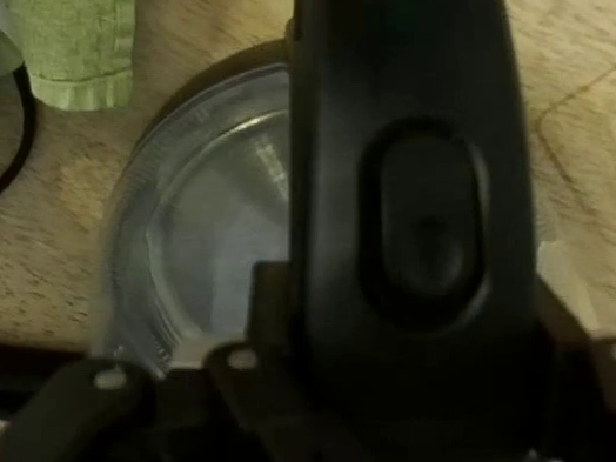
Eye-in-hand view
Tell which is farther away: the spot at [80, 62] or the spot at [589, 288].
The spot at [589, 288]

How distant is the spot at [87, 163] from the spot at [500, 295]? Round it.
0.22m

I want to know how far the spot at [500, 295] is from the camera. Round it.
0.13m

Estimate the distance from the camera to the spot at [236, 173]. Round it.
0.21m

Estimate the true distance between the spot at [272, 169] and the spot at [589, 288]. Round it.
0.20m

From where the camera sits, does the spot at [380, 120] lie nearer than the spot at [272, 169]? Reply YES or NO.
YES

Camera-to-spot at [87, 163] range? Round it.
0.32m

